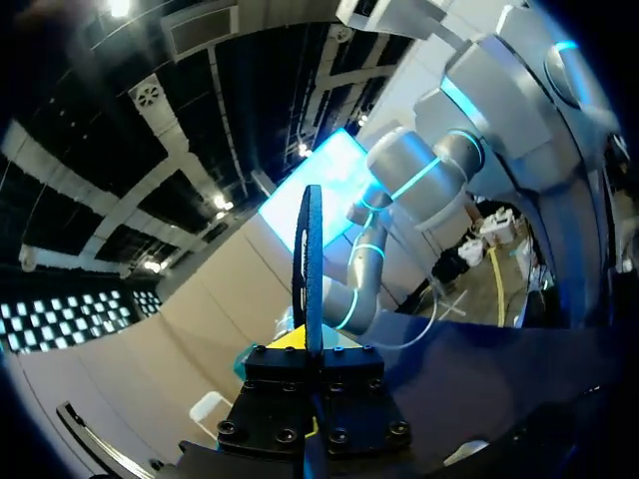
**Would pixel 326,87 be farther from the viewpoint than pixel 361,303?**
Yes.

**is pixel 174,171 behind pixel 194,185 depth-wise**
No.

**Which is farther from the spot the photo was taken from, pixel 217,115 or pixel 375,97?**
Pixel 375,97.

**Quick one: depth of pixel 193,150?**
3.71 m.

